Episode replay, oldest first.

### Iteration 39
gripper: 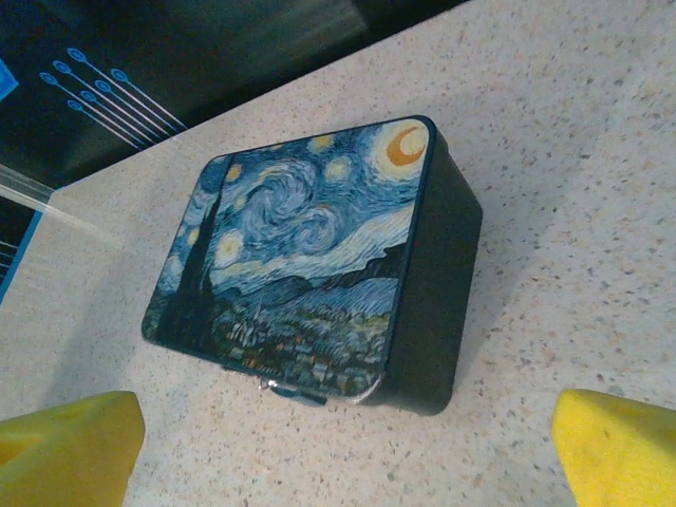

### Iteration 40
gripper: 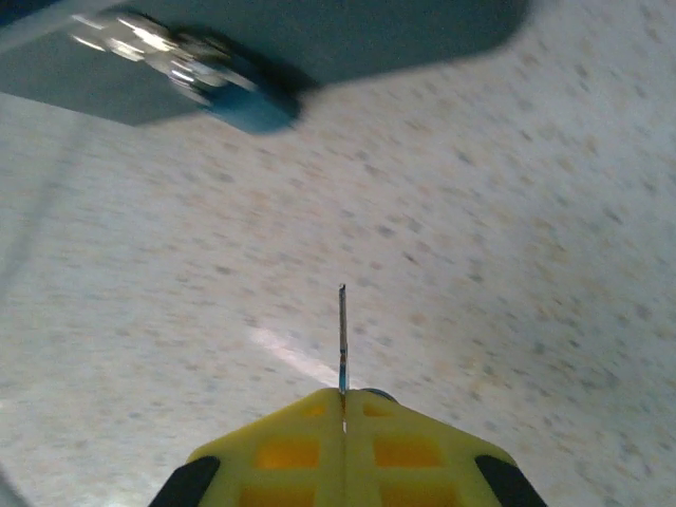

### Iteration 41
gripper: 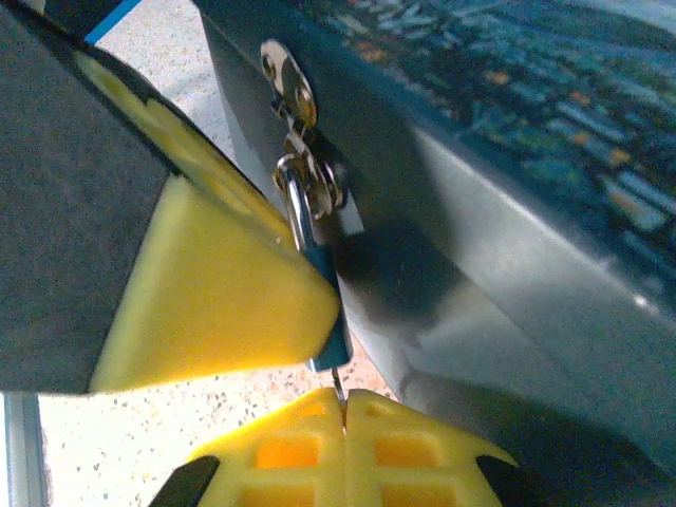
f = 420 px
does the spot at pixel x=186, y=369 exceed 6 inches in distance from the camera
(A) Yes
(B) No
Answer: (B)
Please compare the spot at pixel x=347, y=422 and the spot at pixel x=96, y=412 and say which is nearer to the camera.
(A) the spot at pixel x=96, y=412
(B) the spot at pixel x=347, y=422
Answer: (B)
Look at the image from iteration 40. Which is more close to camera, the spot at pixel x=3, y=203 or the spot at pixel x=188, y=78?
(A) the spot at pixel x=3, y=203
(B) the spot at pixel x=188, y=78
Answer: (B)
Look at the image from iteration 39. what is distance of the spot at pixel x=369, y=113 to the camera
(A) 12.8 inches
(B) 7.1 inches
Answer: (A)
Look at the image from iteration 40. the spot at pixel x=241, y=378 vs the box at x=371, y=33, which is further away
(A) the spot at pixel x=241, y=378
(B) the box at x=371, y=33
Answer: (A)
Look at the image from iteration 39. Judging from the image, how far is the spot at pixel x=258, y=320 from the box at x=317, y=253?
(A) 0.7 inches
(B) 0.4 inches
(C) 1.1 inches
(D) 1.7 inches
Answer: (D)
